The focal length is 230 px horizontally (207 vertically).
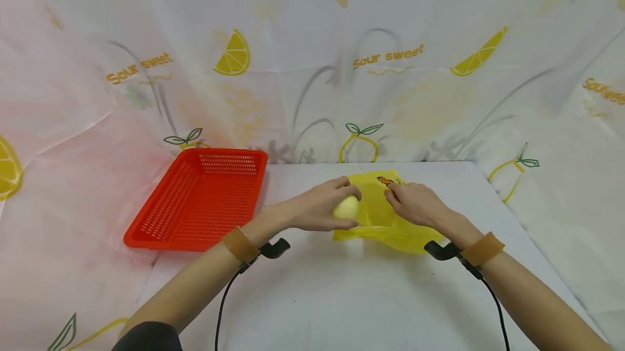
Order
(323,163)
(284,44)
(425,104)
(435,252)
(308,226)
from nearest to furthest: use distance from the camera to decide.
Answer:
(308,226)
(435,252)
(284,44)
(425,104)
(323,163)

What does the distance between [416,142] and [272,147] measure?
1.523 ft

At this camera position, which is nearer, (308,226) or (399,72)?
(308,226)

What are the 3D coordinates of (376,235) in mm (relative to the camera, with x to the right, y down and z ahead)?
(119, 138, 474)

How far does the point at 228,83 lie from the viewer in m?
0.57

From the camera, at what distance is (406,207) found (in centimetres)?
43.0

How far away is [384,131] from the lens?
0.71 metres

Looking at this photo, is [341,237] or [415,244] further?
[415,244]

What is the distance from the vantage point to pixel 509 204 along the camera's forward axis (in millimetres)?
670

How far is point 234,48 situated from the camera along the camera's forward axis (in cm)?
50.3

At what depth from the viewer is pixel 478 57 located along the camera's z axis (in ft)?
1.72

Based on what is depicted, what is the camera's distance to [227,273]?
338 millimetres

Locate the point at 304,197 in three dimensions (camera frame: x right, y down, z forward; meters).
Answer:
(-0.023, 0.042, 0.392)

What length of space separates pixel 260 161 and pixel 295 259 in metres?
0.32

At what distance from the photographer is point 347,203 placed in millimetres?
417

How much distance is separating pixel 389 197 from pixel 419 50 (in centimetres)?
37.4

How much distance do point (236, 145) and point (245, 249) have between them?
1.546ft

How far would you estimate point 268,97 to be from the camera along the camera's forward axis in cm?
60.1

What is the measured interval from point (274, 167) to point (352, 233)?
1.398 ft

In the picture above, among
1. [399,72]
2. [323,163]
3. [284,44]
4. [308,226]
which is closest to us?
[308,226]

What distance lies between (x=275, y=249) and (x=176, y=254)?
1.255 ft

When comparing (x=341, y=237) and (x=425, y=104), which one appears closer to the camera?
(x=341, y=237)

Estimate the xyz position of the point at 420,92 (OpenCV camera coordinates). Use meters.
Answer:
(0.274, -0.248, 0.616)
